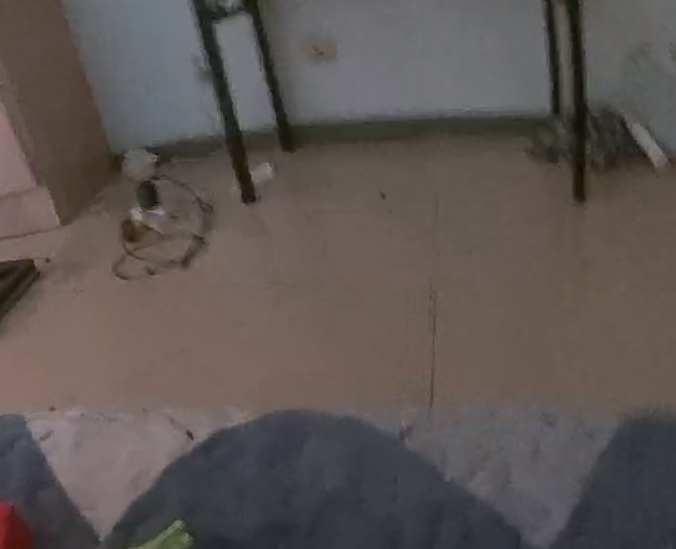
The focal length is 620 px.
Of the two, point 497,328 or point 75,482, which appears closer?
point 75,482

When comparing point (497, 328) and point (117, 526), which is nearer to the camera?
point (117, 526)

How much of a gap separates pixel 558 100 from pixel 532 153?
16.7cm

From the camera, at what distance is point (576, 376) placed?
2.743ft

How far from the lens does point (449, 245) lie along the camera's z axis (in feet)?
3.75

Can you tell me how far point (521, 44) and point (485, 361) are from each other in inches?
36.47

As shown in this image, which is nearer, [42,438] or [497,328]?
[42,438]

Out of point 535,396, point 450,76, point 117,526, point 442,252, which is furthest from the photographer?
point 450,76

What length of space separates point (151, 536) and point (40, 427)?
8.1 centimetres

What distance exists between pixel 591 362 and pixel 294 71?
105.6cm

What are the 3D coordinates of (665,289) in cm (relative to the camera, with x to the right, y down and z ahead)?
(56.7, -0.6, 98.1)

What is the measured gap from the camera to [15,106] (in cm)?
129.8

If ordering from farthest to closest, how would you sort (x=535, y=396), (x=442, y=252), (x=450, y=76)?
1. (x=450, y=76)
2. (x=442, y=252)
3. (x=535, y=396)

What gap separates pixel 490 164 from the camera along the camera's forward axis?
1413 mm

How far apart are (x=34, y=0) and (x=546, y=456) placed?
162.5 centimetres

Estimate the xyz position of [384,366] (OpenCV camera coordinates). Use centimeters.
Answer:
(6.7, 12.9, 89.1)

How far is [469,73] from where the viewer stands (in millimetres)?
1505

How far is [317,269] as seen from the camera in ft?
3.66

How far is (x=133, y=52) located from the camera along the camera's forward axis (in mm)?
1553

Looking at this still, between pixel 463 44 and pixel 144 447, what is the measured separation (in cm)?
146.9

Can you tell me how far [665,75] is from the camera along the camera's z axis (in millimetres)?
1273

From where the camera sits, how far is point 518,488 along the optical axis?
6.62 inches

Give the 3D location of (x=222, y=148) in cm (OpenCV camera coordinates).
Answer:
(-29.9, -34.9, 166.7)
